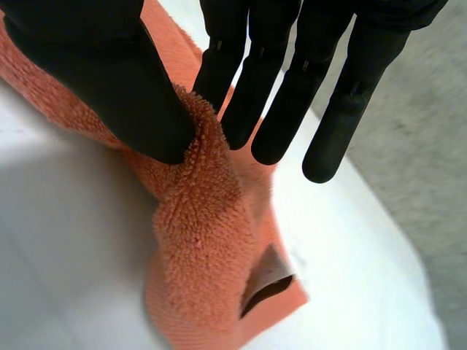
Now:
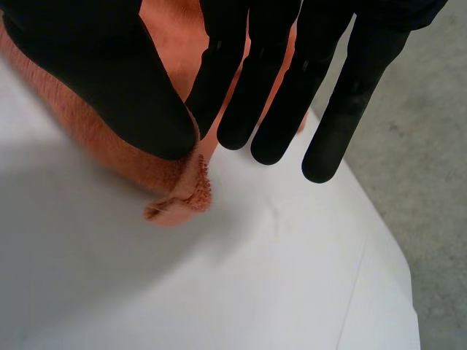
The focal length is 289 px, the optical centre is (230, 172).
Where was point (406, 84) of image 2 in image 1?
[411, 81]
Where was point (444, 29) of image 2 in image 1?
[449, 21]
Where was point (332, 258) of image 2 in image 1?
[359, 290]
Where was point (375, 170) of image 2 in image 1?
[382, 170]
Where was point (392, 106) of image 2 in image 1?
[398, 104]
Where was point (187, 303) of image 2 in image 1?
out of view
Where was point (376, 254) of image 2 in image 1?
[395, 266]
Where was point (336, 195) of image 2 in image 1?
[351, 210]
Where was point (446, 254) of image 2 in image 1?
[459, 249]
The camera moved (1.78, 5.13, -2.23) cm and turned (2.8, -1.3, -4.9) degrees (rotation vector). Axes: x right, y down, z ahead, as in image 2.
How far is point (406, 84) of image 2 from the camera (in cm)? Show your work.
Match in image 1: (411, 81)
Lens distortion: small
With the camera's turn undone = (411, 81) rotated by (-2.8, 1.3, 4.9) degrees = (424, 111)
Parallax in y = 111 - 84 = 27 px
Pixels from centre = 111 - 172 = -61 px
Depth = (focal length · move down - pixels from centre · move ahead) / parallax = (289 · 5.13 - (-61) · (-2.23)) / 27 = (1482.57 - 136.03) / 27 = 1346.54 / 27 = 49.9 cm
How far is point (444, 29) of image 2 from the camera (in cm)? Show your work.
Match in image 1: (449, 21)
Lens distortion: small
With the camera's turn undone = (449, 21) rotated by (-2.8, 1.3, 4.9) degrees = (466, 55)
Parallax in y = 55 - 29 = 26 px
Pixels from centre = 55 - 172 = -117 px
Depth = (focal length · move down - pixels from centre · move ahead) / parallax = (289 · 5.13 - (-117) · (-2.23)) / 26 = (1482.57 - 260.91) / 26 = 1221.66 / 26 = 47.0 cm
